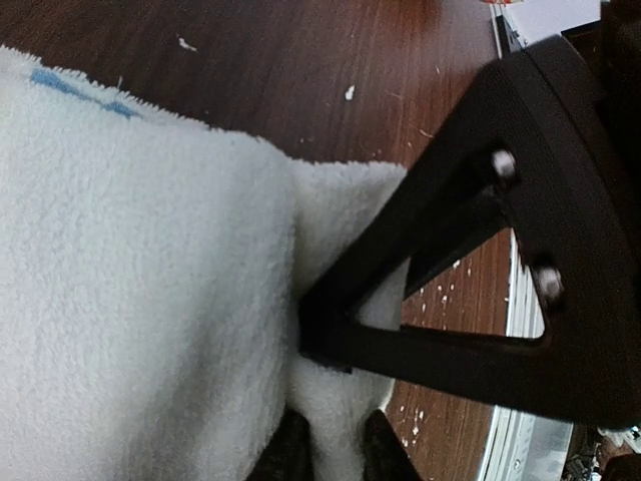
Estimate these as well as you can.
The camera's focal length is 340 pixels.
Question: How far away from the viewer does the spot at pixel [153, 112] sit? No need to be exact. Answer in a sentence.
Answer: I'd estimate 3 inches.

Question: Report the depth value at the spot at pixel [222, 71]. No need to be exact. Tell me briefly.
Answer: Depth: 4 inches.

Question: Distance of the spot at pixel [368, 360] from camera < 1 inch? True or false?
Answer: false

